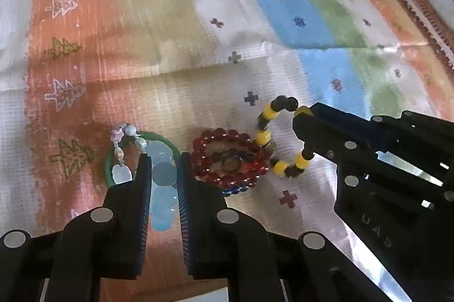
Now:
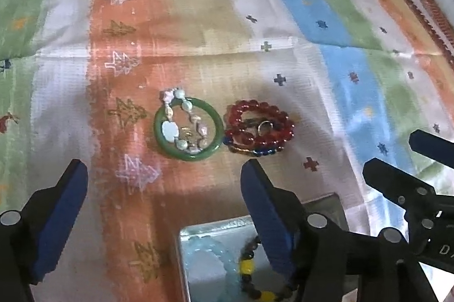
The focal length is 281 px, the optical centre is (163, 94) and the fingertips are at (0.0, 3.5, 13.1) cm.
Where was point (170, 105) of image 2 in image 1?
[119, 145]
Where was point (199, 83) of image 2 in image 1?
[154, 111]
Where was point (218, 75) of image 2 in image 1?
[177, 99]
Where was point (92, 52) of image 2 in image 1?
[30, 82]
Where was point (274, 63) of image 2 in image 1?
[245, 78]
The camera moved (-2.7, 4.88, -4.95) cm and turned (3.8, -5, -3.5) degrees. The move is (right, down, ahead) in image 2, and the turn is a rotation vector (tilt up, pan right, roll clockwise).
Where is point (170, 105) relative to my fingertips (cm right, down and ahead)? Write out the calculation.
In image 1: (119, 145)
Lens distortion: small
With the camera's turn undone = (119, 145) rotated by (-3.8, 5, 3.5) degrees = (140, 162)
Parallax in y = 162 - 105 = 57 px
Pixels from centre = 162 - 94 = 68 px
Depth = (focal length × move down - pixels from centre × move ahead) / parallax = (281 × 4.88 - 68 × (-4.95)) / 57 = (1371.28 - (-336.6)) / 57 = 1707.88 / 57 = 30.0 cm
Right of the camera = (x - centre x) × depth / focal length = (170 - 163) × 30.0 / 281 = 0.7 cm
Down from the camera = (y - centre y) × depth / focal length = (105 - 94) × 30.0 / 281 = 1.2 cm
Offset = (right, down, depth) - fingertips = (0.7, 1.2, 30.0) - (0.0, 3.5, 13.1) = (0.7, -2.3, 16.9) cm
Between the fingers? no
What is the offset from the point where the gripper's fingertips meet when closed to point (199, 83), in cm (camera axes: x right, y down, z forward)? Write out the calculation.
In image 1: (154, 111)
Lens distortion: small
With the camera's turn undone = (154, 111) rotated by (-3.8, 5, 3.5) degrees = (177, 130)
Parallax in y = 130 - 83 = 47 px
Pixels from centre = 130 - 94 = 36 px
Depth = (focal length × move down - pixels from centre × move ahead) / parallax = (281 × 4.88 - 36 × (-4.95)) / 47 = (1371.28 - (-178.2)) / 47 = 1549.48 / 47 = 33.0 cm
Right of the camera = (x - centre x) × depth / focal length = (199 - 163) × 33.0 / 281 = 4.2 cm
Down from the camera = (y - centre y) × depth / focal length = (83 - 94) × 33.0 / 281 = -1.3 cm
Offset = (right, down, depth) - fingertips = (4.2, -1.3, 33.0) - (0.0, 3.5, 13.1) = (4.2, -4.8, 19.9) cm
Between the fingers? no
